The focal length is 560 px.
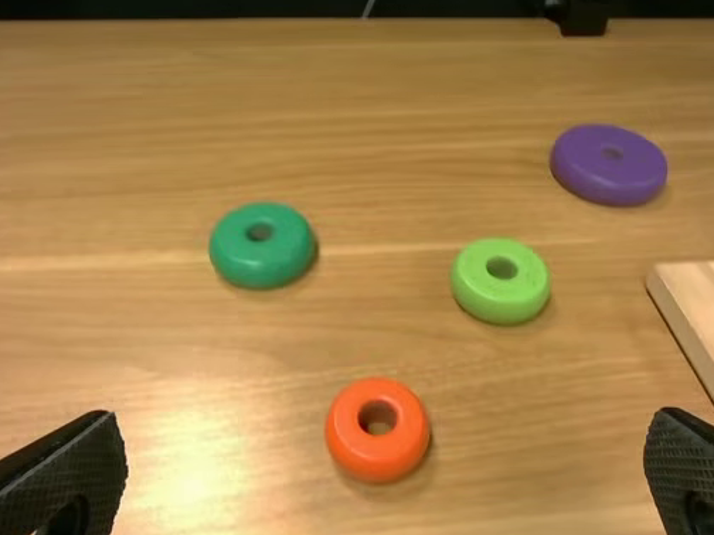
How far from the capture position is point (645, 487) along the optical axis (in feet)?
0.746

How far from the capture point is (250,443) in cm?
24.3

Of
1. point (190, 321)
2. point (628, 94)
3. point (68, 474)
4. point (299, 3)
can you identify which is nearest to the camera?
point (68, 474)

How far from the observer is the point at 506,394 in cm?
25.9

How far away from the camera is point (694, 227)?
345 mm

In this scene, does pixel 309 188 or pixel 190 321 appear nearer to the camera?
pixel 190 321

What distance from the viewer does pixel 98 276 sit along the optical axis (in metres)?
0.312

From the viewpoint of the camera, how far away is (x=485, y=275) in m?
0.288

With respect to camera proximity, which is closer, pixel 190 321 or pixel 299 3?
pixel 190 321

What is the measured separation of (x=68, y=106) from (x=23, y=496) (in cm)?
44.5

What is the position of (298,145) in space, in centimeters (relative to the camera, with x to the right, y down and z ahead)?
(-4.3, -9.0, 40.4)

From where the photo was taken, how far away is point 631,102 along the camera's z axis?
45.7 centimetres

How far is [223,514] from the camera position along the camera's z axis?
221 mm

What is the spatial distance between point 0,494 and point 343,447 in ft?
0.547

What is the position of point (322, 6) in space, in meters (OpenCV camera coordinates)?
(-0.037, -0.284, 0.593)

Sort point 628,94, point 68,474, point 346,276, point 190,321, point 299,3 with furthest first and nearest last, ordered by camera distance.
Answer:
point 299,3, point 628,94, point 346,276, point 190,321, point 68,474

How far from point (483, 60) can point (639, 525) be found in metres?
0.417

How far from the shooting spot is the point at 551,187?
0.373 meters

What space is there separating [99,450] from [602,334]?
26.3 centimetres

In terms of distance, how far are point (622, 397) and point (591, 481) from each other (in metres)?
0.049

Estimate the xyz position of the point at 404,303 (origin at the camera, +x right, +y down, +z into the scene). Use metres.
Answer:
(0.026, 0.019, 0.299)

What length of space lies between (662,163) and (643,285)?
0.342 ft

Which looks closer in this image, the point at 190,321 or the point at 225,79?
the point at 190,321
